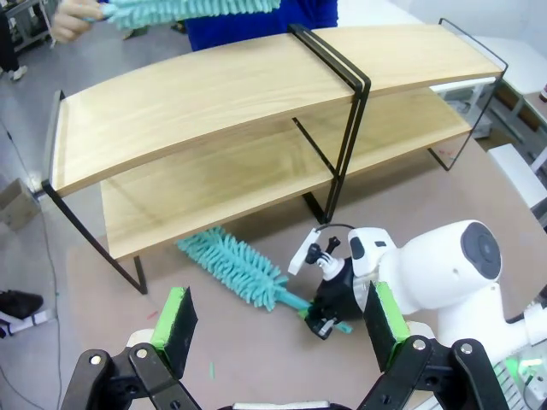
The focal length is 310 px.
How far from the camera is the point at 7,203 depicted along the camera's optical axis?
4.227 ft

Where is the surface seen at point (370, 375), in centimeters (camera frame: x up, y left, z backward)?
(-31.0, -18.1, -50.3)

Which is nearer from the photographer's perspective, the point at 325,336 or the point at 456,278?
the point at 456,278

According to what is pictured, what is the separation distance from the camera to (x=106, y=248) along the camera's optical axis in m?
0.616

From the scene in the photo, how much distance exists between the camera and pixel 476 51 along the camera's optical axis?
1.661 feet

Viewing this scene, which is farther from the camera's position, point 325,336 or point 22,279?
point 22,279

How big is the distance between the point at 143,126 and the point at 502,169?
170.5 cm

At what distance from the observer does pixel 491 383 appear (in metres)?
0.065

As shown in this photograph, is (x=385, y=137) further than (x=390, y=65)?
Yes

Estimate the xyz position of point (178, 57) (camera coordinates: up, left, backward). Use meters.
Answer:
(0.238, 0.149, -0.431)

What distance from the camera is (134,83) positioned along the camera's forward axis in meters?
0.400

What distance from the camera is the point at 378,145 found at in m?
0.580

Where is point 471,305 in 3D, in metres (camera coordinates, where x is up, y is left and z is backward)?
(-0.111, -0.230, -0.297)

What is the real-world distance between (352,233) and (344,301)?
3.80 inches

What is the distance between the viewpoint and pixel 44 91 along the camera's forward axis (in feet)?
6.889

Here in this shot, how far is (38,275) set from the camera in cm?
128.7

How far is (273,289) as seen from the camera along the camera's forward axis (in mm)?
537

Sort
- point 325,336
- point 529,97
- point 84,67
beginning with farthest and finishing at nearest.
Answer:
point 84,67 > point 529,97 > point 325,336

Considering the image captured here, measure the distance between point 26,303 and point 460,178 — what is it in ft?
5.979

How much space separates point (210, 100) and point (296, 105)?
0.108 metres

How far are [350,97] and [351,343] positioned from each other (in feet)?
1.417

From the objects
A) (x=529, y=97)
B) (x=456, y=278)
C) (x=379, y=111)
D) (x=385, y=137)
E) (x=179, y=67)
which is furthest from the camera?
(x=529, y=97)

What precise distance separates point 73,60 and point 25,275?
2.199 meters
